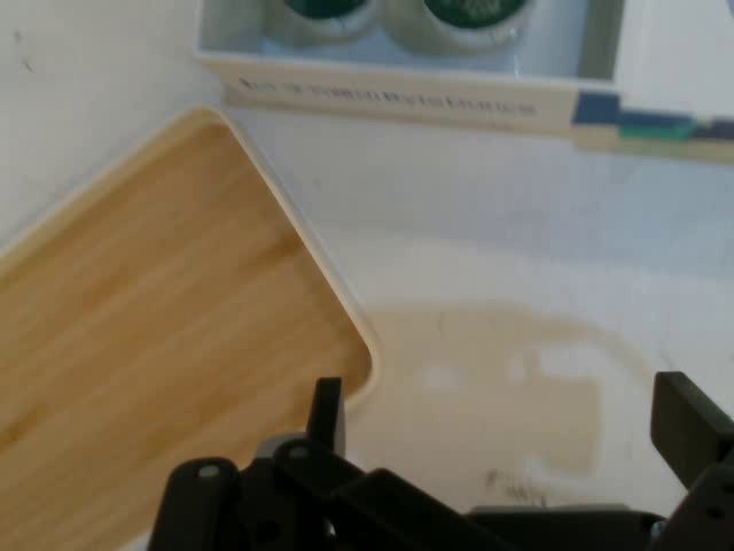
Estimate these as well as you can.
Tell me the distance from the viewpoint to the spot at (31, 93). Report lengths in cm. Roughly is fine. Answer in a sentence.
Answer:
In camera coordinates, the spot at (31, 93) has a depth of 44 centimetres.
From this vantage point, how far off is the spot at (154, 354)? Report lengths in cm. Roughly is fine. Answer in a sentence.
Answer:
The depth of the spot at (154, 354) is 41 centimetres.
Which object lies further away from the lens, the spot at (236, 439) or the spot at (617, 117)? Answer in a sentence.
Answer:
Measured from the camera, the farther of the spot at (236, 439) and the spot at (617, 117) is the spot at (236, 439).
For this image, determine the depth of the spot at (654, 315). Report lengths in cm. Roughly is fine. Answer in a sentence.
Answer:
From the lens, the spot at (654, 315) is about 35 centimetres away.
Estimate how far from the lens the spot at (100, 343) is. Report lengths in cm. Roughly is fine. Answer in a sentence.
Answer:
From where the picture was taken, the spot at (100, 343) is about 42 centimetres away.
